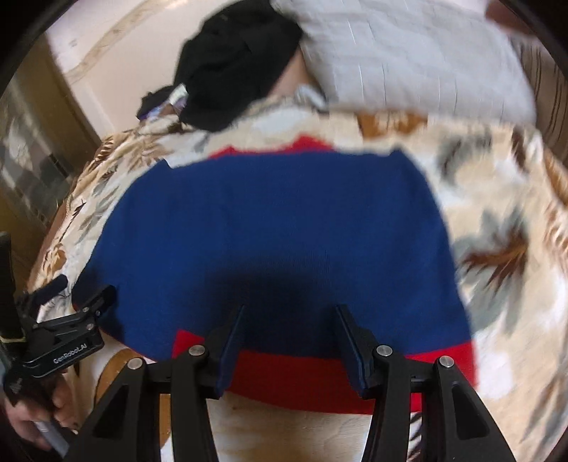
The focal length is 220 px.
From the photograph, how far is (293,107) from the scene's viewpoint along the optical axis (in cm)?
35.2

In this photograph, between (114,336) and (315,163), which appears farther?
(315,163)

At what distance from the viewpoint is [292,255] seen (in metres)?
0.157

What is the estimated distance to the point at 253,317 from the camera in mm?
135

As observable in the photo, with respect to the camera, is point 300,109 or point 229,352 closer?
point 229,352

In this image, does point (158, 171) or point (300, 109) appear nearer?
point (158, 171)

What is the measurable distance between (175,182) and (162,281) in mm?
145

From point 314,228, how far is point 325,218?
12 millimetres

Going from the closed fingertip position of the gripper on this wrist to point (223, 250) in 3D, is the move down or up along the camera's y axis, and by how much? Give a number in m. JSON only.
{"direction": "up", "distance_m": 0.037}

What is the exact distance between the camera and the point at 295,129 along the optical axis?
0.302 meters

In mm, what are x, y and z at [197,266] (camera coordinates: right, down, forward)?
(-71, 12, 161)

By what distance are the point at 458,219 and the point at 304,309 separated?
180mm

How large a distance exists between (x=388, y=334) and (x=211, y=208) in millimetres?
179

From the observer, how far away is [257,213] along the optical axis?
7.12 inches

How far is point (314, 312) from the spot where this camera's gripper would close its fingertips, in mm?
15

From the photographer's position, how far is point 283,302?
13.8 centimetres

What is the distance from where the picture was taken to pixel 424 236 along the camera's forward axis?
143 mm

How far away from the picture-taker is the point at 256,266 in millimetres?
154

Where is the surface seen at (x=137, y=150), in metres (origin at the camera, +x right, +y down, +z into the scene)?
(-0.361, -0.241, 0.391)

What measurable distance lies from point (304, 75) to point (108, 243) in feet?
1.584

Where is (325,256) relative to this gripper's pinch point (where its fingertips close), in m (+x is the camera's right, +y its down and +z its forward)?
(0.025, -0.033, 0.024)

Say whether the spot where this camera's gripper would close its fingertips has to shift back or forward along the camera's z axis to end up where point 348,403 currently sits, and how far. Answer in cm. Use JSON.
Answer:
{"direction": "back", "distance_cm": 2.9}

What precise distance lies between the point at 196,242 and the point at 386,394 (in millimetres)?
170

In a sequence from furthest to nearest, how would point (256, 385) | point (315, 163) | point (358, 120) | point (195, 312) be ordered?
point (358, 120) → point (315, 163) → point (195, 312) → point (256, 385)

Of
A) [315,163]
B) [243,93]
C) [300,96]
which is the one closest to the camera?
[315,163]

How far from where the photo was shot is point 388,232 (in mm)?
151

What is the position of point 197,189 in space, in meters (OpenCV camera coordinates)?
(-0.100, -0.068, 0.221)
